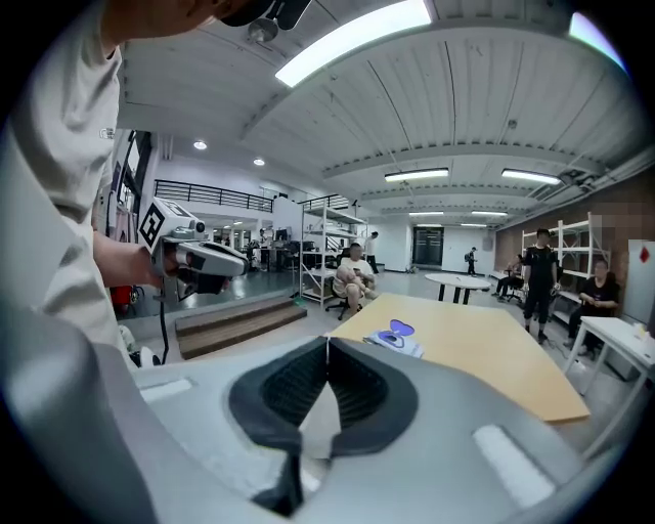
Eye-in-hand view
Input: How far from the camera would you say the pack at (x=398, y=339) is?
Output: About 53.6 centimeters.
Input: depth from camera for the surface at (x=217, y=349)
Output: About 142.1 centimeters.
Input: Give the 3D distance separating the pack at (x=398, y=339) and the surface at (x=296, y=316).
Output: About 208.1 centimeters.
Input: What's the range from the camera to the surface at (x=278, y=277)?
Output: About 418.8 centimeters.
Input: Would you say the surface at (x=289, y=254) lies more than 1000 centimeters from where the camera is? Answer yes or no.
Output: No.
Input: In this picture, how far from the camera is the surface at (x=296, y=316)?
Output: About 237.5 centimeters.
